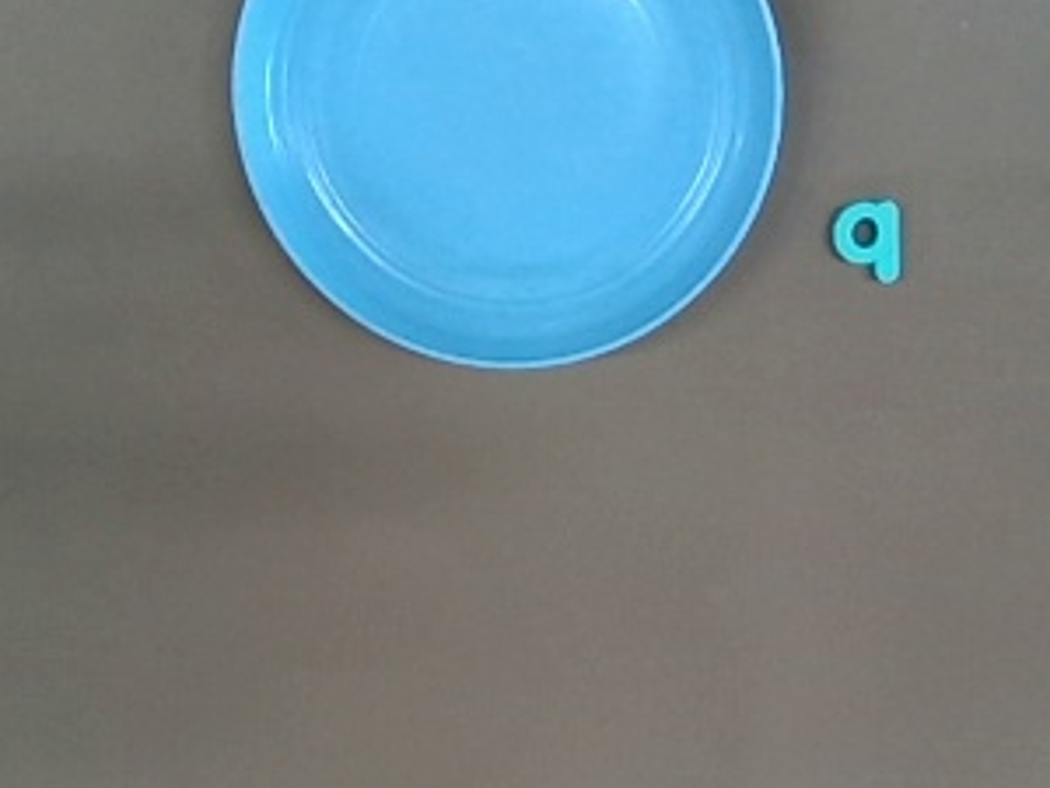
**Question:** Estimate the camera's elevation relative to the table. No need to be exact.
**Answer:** 0.52 metres.

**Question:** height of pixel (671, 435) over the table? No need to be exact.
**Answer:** 0.00 metres.

